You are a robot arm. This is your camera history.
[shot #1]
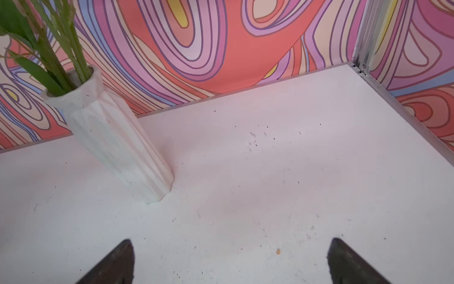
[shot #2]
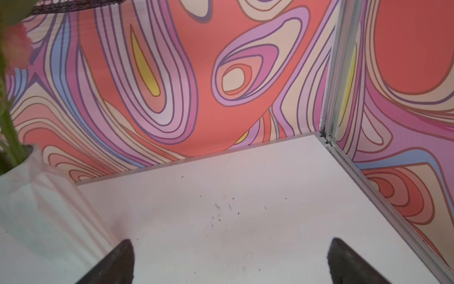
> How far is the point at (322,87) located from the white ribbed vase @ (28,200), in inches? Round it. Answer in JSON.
{"answer_in": 24}
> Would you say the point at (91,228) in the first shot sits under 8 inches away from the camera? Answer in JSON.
{"answer": false}
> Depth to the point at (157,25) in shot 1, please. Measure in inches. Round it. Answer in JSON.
{"answer_in": 19}
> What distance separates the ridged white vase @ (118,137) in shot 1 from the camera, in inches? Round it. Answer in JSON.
{"answer_in": 12}
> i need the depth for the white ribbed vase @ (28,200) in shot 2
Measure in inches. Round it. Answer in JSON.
{"answer_in": 10}
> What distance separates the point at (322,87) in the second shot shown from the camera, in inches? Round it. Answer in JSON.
{"answer_in": 21}
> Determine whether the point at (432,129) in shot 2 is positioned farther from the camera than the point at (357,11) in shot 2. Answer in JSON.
{"answer": false}
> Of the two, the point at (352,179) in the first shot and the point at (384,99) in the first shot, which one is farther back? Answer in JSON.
{"answer": "point at (384,99) in the first shot"}
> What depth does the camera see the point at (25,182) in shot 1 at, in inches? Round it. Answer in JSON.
{"answer_in": 20}
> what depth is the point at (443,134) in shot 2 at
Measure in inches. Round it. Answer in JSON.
{"answer_in": 12}
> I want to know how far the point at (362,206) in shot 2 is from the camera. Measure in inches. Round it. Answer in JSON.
{"answer_in": 16}
